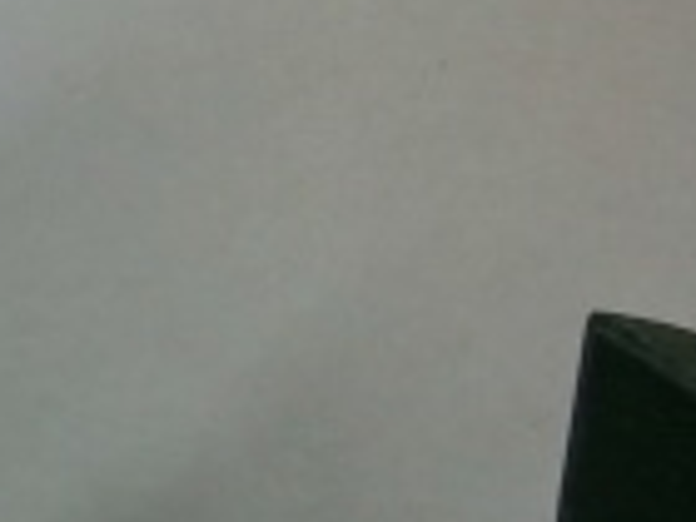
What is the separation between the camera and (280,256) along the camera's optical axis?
17.8 centimetres

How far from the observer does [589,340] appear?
0.101 meters

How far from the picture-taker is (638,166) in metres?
0.198

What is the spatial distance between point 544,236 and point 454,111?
0.027 metres

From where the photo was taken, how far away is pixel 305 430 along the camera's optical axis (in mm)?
164

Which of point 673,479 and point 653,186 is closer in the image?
point 673,479

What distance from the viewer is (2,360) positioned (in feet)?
0.524

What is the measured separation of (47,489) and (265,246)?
5.4 cm

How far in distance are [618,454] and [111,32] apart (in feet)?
0.425

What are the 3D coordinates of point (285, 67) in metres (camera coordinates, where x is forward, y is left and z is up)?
(0.197, 0.012, 0.035)

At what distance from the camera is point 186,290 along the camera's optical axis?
0.563 feet

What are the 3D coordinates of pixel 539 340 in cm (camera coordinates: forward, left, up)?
(17.8, -2.8, -1.2)

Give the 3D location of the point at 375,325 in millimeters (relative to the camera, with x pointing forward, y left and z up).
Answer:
(175, -3, -10)

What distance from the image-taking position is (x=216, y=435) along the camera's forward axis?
0.161 m

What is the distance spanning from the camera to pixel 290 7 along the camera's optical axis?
204 millimetres

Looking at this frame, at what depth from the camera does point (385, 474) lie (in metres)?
0.163

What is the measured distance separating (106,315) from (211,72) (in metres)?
0.052

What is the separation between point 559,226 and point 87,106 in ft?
0.266

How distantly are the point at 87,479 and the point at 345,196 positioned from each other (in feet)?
0.212
